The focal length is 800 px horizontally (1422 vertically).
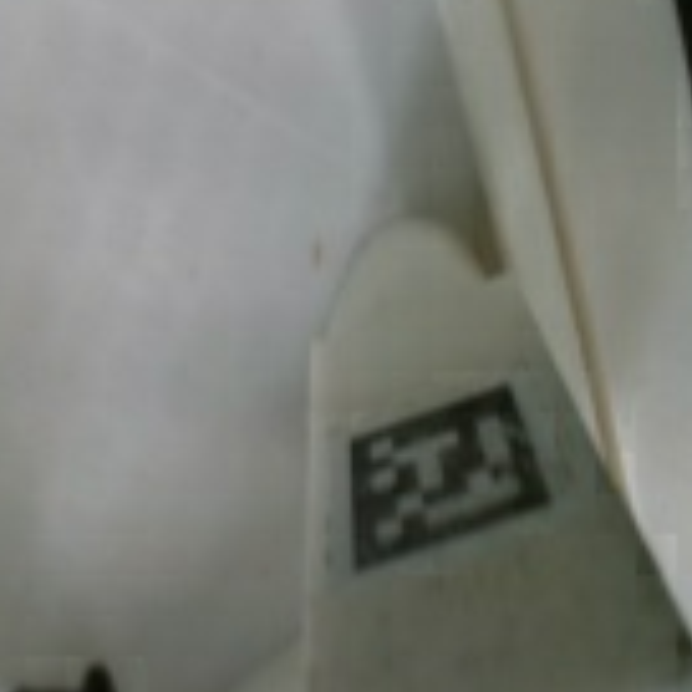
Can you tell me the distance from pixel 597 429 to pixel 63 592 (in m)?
0.100

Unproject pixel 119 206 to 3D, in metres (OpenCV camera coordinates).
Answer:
(-0.039, -0.014, 0.143)

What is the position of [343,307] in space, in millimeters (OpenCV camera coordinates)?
(0, -4, 143)

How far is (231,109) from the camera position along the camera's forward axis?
0.140 metres

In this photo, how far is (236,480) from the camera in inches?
5.99

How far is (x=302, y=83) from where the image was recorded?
139 millimetres

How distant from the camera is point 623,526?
0.239ft

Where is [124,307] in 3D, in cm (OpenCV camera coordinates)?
(-3.9, -0.4, 14.6)

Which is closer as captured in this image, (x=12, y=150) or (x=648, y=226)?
(x=648, y=226)

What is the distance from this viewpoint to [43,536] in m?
0.154

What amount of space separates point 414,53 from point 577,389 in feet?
0.143

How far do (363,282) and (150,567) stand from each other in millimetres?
52

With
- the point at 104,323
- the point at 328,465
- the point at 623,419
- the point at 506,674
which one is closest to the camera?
the point at 506,674

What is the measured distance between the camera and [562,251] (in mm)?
118

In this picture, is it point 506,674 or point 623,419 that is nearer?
point 506,674

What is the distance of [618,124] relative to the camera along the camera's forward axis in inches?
4.49

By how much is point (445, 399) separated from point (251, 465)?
6.0 centimetres

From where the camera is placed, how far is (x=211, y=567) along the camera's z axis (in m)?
0.155

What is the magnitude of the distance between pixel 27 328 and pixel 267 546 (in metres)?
0.048

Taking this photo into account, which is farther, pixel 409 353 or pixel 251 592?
pixel 251 592

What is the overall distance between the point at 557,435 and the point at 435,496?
0.014m

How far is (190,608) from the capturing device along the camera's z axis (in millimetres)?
157

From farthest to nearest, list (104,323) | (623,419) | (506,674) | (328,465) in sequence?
(104,323) > (623,419) > (328,465) > (506,674)
